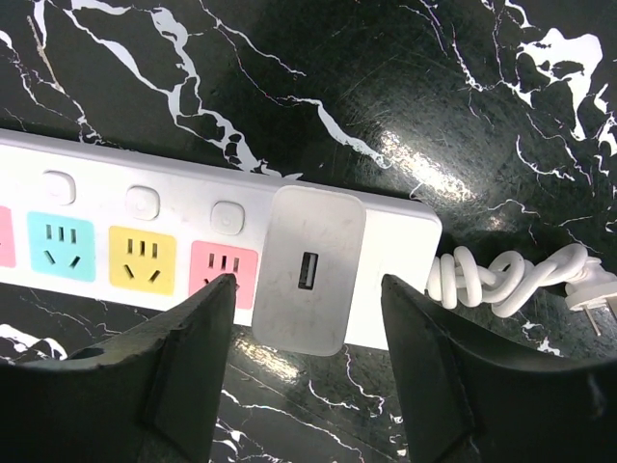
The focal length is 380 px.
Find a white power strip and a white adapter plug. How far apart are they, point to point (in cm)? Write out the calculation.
White power strip: at (56, 182), depth ~ 17.9 cm
White adapter plug: at (315, 229), depth ~ 12.4 cm
Difference across the image ~ 12.6 cm
Depth difference = 17.9 - 12.4 = 5.5 cm
Total distance = sqrt(difference across the image**2 + depth difference**2) = sqrt(12.6**2 + 5.5**2) = 13.7 cm
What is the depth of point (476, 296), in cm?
19.1
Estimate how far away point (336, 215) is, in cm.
12.2
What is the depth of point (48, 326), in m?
0.243
